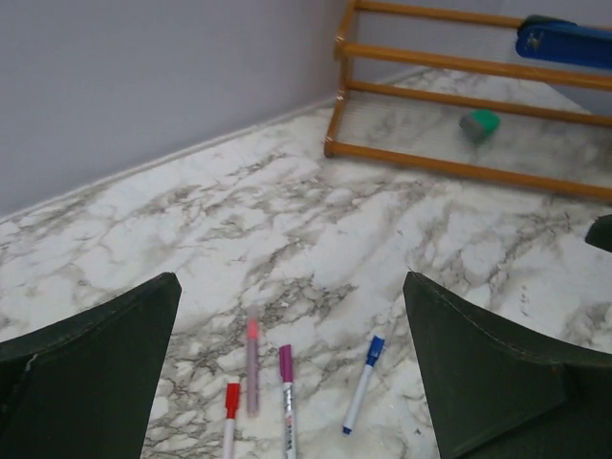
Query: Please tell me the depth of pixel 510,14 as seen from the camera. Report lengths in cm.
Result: Approx. 68.2 cm
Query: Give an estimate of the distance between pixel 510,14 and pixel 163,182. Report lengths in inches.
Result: Approx. 26.9 in
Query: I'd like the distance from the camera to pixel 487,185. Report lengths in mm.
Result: Approx. 560 mm
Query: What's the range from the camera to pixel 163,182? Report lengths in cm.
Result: Approx. 56.5 cm
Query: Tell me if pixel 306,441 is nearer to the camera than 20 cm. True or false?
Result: False
